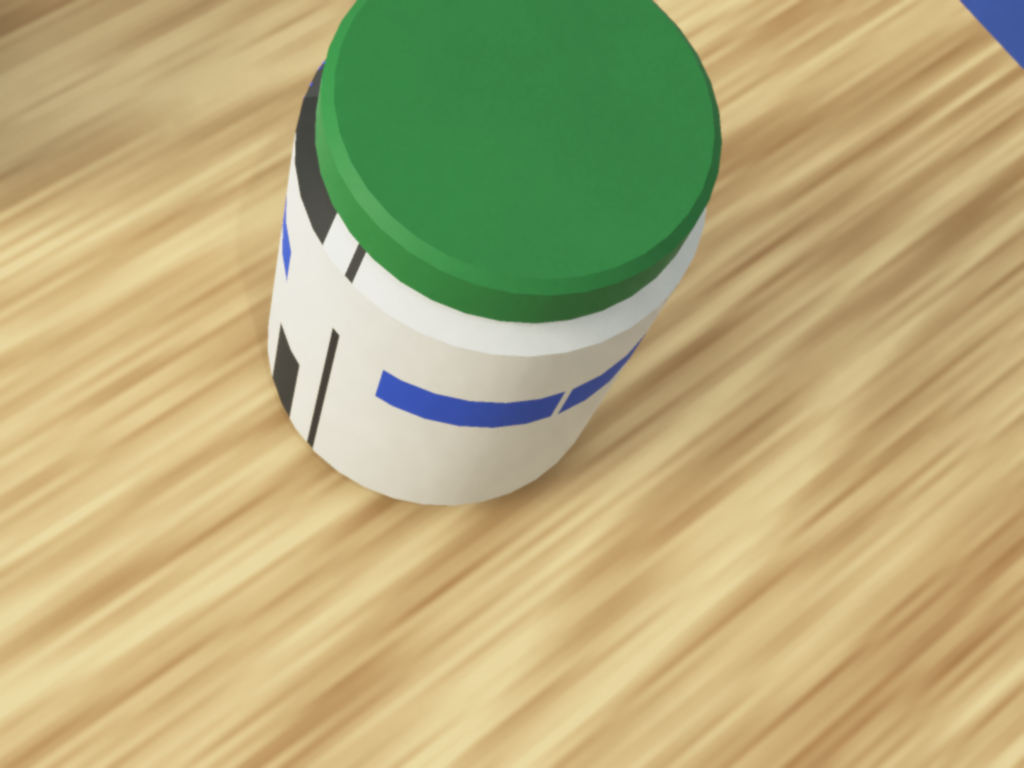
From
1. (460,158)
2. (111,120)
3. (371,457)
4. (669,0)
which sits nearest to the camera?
(460,158)

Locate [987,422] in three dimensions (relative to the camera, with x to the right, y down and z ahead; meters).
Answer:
(0.116, 0.009, 0.395)

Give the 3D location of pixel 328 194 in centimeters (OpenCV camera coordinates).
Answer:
(-3.2, -3.3, 28.0)

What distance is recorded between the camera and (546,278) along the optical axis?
264mm

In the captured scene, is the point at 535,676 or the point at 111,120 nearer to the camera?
the point at 535,676

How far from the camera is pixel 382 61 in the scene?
27.3 cm

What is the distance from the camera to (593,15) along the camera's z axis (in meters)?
0.28

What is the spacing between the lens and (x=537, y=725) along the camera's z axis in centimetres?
34.5

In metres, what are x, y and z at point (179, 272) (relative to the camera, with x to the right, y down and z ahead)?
(-0.075, -0.025, 0.369)

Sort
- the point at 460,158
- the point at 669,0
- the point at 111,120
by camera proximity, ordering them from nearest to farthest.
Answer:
the point at 460,158 → the point at 111,120 → the point at 669,0

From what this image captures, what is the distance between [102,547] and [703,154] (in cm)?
15.3

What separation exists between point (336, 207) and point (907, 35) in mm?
221

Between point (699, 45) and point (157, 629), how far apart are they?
20.3 cm

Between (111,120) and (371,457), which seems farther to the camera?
(111,120)

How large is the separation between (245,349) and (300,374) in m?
0.04

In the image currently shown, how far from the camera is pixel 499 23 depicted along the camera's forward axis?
28.1 centimetres

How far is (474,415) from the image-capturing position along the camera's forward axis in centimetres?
30.5

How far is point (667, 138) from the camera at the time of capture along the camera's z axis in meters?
0.28

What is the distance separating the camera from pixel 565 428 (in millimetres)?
330

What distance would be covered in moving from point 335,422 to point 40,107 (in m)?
0.11

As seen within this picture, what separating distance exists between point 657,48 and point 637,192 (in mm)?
30

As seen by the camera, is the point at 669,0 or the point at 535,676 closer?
the point at 535,676

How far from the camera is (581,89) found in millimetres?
279
